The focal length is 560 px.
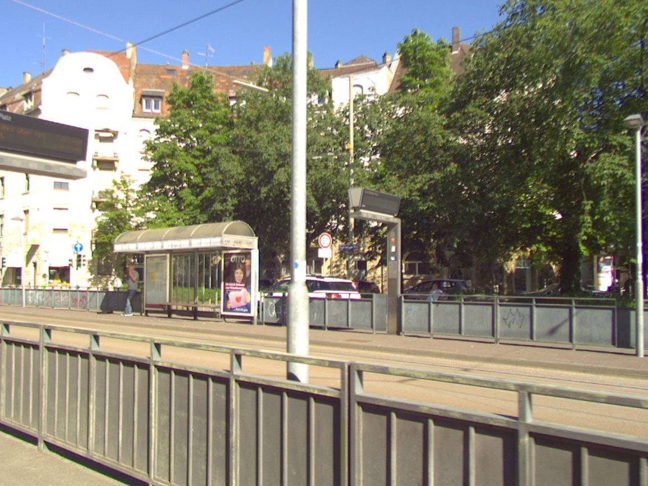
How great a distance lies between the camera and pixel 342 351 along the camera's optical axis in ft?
37.8

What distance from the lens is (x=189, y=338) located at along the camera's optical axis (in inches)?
550

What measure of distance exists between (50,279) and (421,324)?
40.2 m

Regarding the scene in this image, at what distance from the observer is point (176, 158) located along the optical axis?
3060 cm

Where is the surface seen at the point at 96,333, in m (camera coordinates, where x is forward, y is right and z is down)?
(15.10, -6.39, 2.46)

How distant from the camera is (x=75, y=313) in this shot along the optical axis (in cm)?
2136

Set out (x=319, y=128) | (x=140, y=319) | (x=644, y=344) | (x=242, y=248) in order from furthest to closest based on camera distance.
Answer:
1. (x=140, y=319)
2. (x=242, y=248)
3. (x=644, y=344)
4. (x=319, y=128)

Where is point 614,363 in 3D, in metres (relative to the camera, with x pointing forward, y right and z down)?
(9.50, 4.60, 1.88)

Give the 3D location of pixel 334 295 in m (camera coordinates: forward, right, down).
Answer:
(16.43, 0.28, 1.49)

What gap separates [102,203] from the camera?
4533 cm

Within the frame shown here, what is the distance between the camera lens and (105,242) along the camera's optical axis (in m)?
41.4

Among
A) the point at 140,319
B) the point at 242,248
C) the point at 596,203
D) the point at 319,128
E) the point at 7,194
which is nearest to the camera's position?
the point at 319,128

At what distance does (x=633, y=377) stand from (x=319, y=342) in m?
5.77

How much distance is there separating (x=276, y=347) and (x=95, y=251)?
125 feet

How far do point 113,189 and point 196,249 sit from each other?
113ft

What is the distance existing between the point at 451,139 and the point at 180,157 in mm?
17053

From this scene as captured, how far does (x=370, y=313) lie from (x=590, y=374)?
540 cm

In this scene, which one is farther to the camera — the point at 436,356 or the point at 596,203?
the point at 596,203

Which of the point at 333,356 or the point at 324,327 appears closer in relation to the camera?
the point at 333,356

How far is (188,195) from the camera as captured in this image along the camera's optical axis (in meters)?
32.4

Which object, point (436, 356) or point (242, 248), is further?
point (242, 248)

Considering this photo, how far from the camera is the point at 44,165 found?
634 cm

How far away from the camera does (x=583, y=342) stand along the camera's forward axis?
36.0ft
